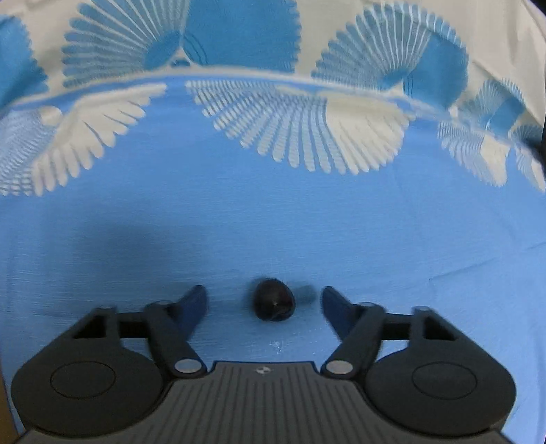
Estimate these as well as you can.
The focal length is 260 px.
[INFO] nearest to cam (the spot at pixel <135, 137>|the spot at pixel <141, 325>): The spot at pixel <141, 325>.
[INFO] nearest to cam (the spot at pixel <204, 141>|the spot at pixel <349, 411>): The spot at pixel <349, 411>.
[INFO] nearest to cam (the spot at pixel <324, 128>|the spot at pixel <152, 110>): The spot at pixel <152, 110>.
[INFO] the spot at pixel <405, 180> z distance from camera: 23.7 centimeters.
